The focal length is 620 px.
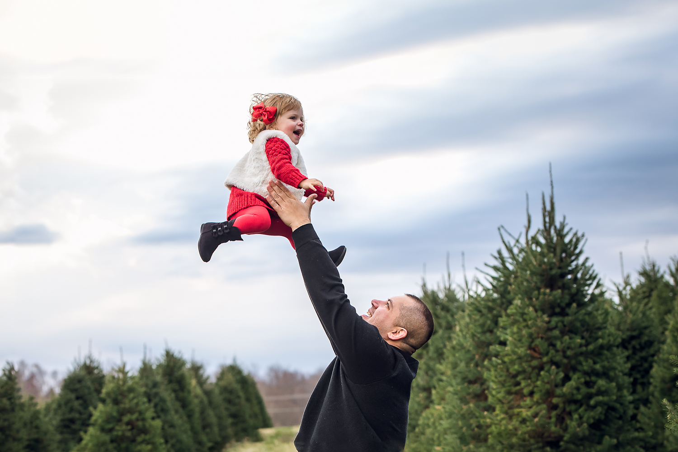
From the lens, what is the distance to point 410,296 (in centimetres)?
353

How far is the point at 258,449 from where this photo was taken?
22.5 meters

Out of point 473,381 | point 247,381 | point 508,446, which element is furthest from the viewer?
point 247,381

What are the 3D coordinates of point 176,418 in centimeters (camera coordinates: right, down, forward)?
(-444, 528, 1688)

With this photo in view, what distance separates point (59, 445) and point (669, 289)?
14192 mm

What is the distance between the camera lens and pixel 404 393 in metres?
3.35

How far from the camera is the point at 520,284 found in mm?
8914

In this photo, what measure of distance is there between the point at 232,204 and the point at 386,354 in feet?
3.88

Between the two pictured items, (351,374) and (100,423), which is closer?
(351,374)

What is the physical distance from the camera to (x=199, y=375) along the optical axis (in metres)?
23.7

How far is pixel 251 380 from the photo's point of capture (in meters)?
28.4

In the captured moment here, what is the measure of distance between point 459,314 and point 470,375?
285cm

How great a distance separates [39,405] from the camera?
48.3ft

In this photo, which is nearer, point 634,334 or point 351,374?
point 351,374

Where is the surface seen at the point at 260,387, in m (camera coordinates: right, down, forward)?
(-6.85, 14.10, 53.78)

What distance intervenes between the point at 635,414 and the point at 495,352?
2.22 meters

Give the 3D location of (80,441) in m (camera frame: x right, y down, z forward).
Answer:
(-5.83, 4.86, 13.88)

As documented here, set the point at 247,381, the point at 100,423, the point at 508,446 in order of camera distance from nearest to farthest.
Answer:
the point at 508,446
the point at 100,423
the point at 247,381

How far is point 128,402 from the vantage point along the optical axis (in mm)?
12734

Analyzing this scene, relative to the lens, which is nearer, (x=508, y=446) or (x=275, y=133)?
(x=275, y=133)

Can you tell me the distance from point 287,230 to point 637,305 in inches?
344

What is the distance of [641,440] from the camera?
8453mm

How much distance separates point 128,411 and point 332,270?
11.2 m
